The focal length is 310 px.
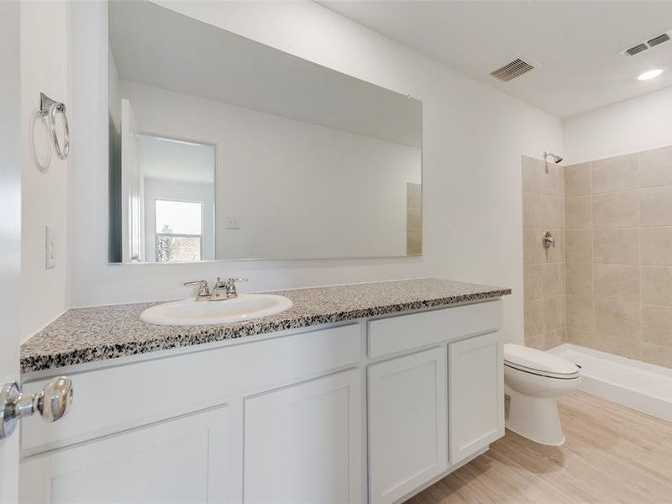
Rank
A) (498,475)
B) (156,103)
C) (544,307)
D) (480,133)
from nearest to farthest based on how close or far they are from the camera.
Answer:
(156,103) < (498,475) < (480,133) < (544,307)

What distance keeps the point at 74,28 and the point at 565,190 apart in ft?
11.6

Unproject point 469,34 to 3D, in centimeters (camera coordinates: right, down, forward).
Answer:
(78, -125, 176)

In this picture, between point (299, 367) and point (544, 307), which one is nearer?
point (299, 367)

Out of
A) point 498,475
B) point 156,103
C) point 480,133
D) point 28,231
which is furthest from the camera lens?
point 480,133

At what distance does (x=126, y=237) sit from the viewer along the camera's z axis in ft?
4.06

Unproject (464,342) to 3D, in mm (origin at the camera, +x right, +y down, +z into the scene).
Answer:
(602, 419, 1411)

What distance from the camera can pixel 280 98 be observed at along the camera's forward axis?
5.01 ft

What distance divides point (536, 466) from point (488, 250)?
133cm

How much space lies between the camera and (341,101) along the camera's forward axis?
5.52ft

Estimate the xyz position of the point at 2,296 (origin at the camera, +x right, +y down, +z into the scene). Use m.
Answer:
(-0.45, 0.06, 0.45)

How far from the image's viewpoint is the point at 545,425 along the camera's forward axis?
1.76 metres

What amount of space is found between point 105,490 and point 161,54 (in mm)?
1471

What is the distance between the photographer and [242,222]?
1.43 meters

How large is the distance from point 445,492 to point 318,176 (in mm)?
1656

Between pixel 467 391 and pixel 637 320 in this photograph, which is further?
pixel 637 320

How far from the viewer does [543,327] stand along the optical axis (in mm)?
2624

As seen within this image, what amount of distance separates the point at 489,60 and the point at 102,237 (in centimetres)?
235

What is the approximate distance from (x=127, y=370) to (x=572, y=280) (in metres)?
3.38

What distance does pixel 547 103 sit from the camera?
2.53 m

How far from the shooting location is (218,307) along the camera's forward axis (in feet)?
4.12

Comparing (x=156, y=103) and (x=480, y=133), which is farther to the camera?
(x=480, y=133)

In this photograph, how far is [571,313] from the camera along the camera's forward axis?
2.80 metres
